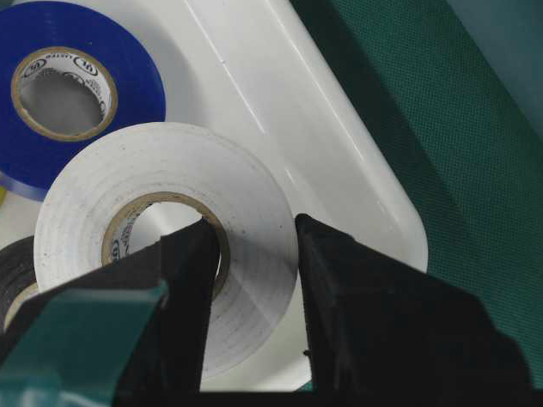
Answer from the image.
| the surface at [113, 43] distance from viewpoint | 22.1 cm. |
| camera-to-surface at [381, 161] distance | 20.8 cm. |
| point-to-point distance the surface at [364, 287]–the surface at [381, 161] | 11.8 cm. |
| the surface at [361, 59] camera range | 26.3 cm. |
